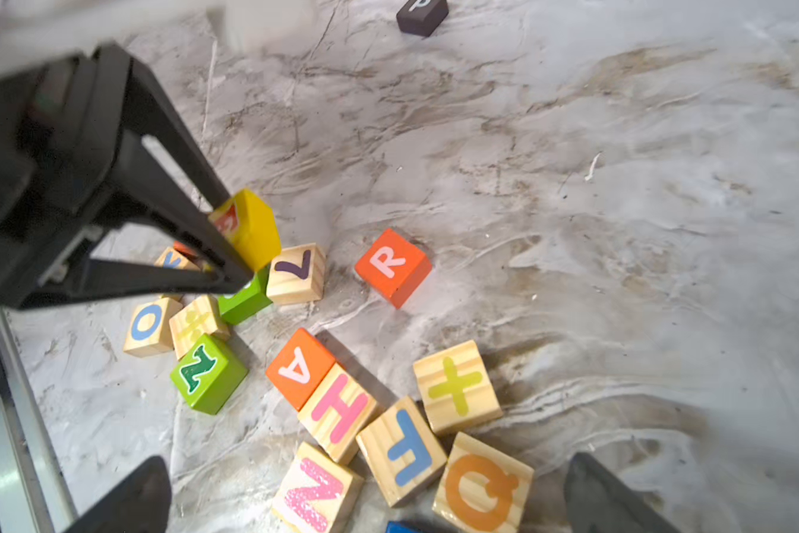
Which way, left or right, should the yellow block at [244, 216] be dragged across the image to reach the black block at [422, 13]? Right
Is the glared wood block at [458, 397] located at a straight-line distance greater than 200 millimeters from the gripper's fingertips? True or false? False
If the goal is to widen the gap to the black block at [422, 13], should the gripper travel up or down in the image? Down
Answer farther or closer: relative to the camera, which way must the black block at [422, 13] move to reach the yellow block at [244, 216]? Closer
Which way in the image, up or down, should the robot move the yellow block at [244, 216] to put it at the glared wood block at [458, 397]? Down
